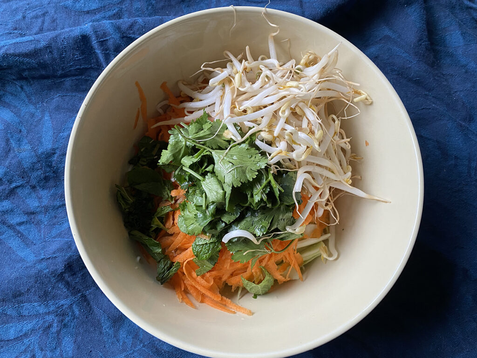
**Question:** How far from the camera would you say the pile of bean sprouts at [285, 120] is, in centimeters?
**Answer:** 35.7cm

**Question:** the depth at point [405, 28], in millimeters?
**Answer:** 419mm

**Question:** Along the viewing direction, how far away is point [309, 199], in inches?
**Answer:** 14.4in

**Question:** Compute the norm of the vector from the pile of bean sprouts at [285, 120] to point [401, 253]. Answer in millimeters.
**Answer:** 108mm

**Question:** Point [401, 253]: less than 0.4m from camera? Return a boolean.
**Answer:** True

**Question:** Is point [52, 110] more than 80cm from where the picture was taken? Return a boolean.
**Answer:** False

